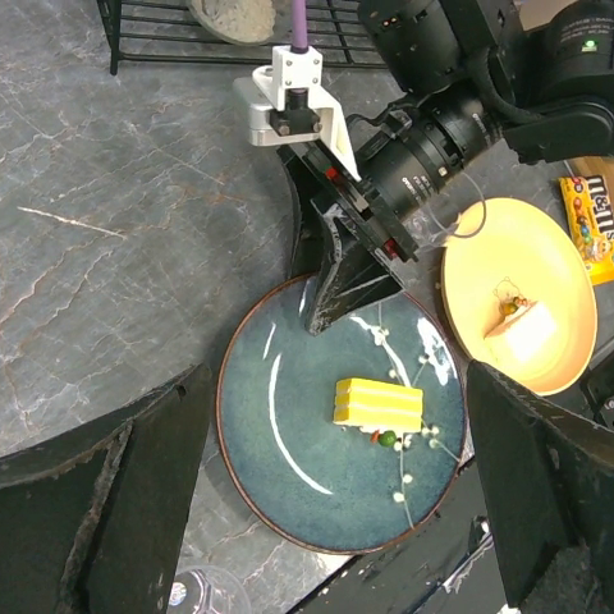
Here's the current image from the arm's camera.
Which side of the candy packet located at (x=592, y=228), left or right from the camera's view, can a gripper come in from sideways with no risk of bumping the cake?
Right.

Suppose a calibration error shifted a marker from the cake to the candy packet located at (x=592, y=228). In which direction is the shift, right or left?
Right.

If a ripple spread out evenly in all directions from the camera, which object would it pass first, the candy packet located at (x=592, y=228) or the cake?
The cake.

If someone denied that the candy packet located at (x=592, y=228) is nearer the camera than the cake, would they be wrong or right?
Right.

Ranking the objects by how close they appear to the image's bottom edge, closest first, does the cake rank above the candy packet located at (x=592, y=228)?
Yes.

